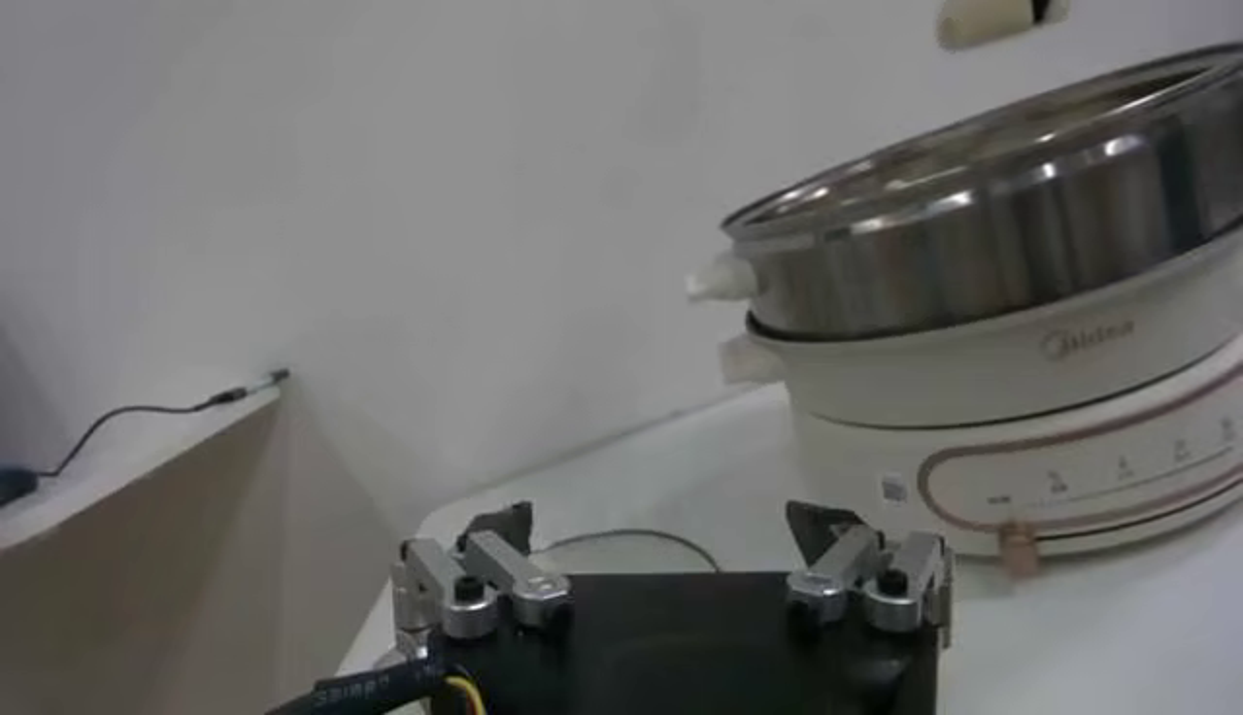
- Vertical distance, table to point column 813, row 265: 0.19m
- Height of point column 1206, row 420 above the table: 0.07m
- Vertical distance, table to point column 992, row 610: 0.00m
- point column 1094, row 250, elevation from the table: 0.17m
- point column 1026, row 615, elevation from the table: 0.00m
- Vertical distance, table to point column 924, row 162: 0.20m
